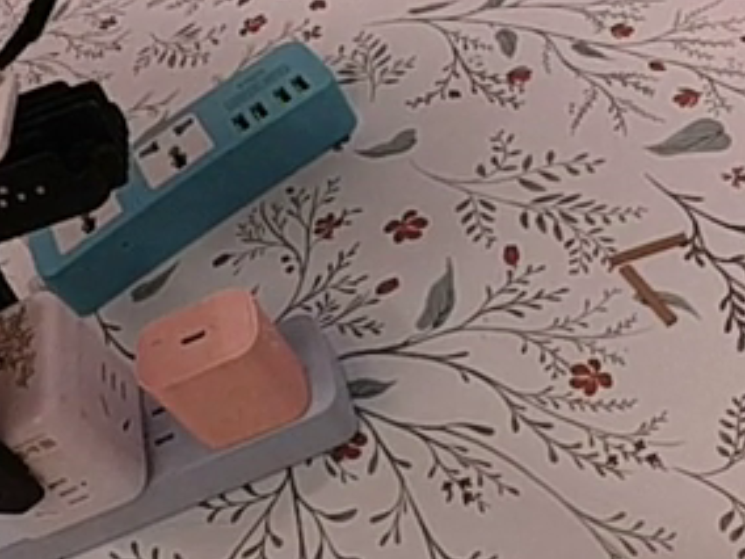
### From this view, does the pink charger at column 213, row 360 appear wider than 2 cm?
Yes

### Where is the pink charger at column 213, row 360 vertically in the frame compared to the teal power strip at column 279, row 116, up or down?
Down

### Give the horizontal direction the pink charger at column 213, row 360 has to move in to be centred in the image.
Right

